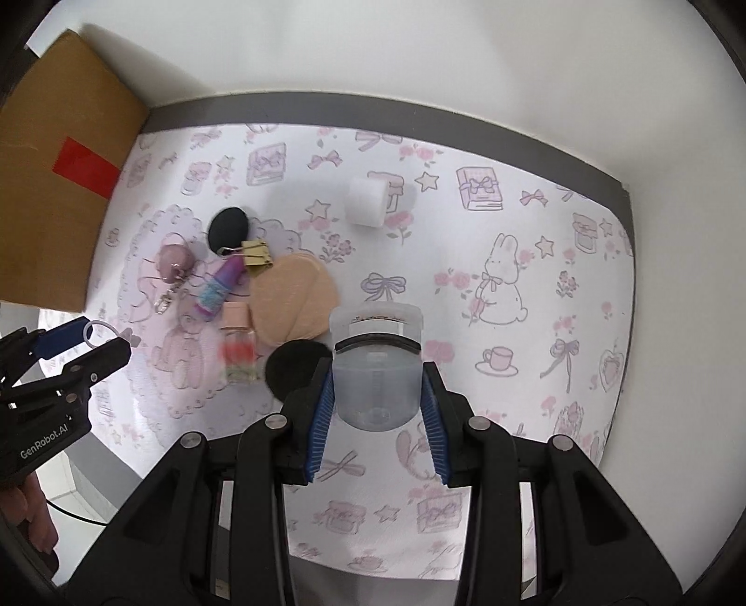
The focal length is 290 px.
How wide must the gripper open to fit around the white roll?
A. 30 millimetres
B. 16 millimetres
C. 8 millimetres
A

